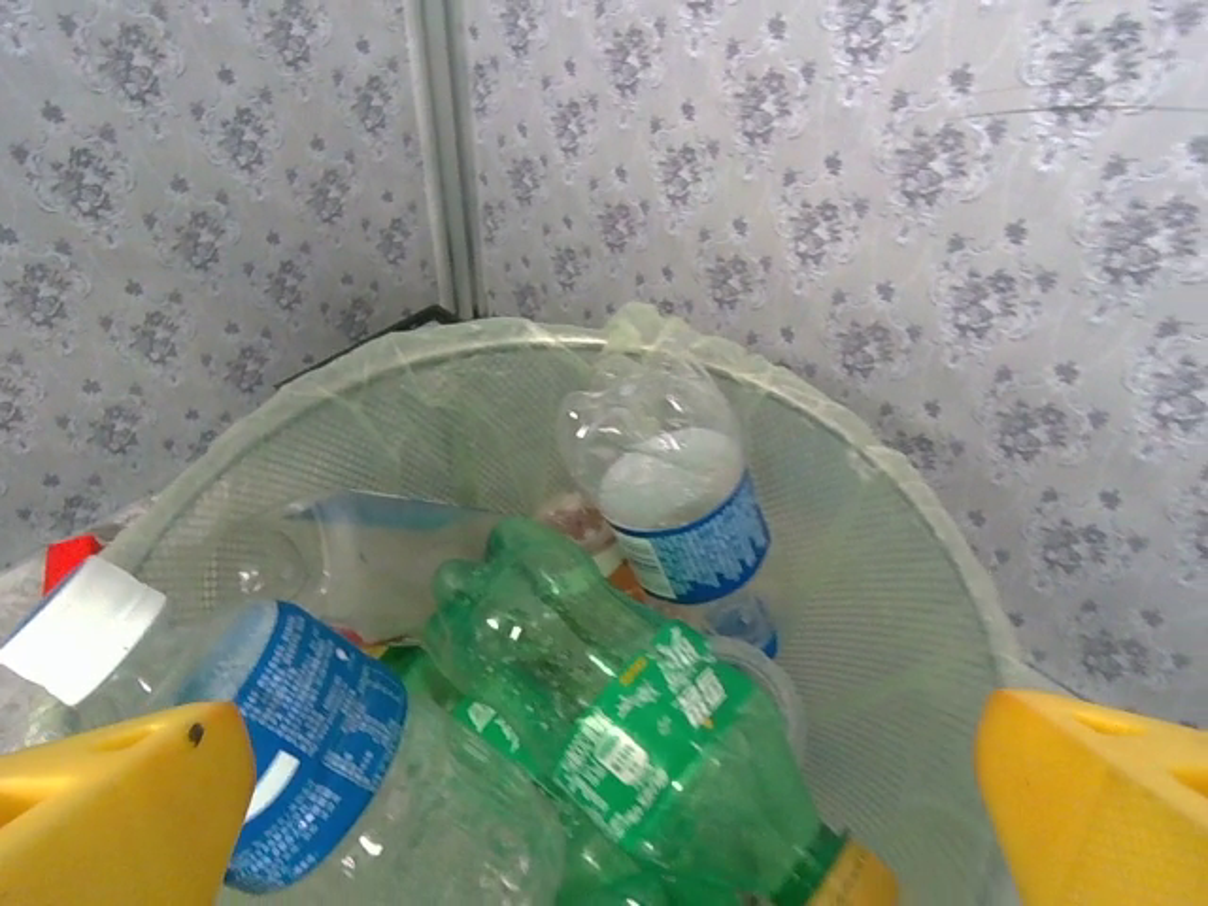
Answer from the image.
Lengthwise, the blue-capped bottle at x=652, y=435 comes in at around 5.6 inches.
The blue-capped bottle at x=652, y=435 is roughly 2.1 inches across.
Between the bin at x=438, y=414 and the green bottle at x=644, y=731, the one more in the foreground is the green bottle.
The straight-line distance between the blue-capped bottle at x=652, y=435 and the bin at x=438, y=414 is 3.9 inches.
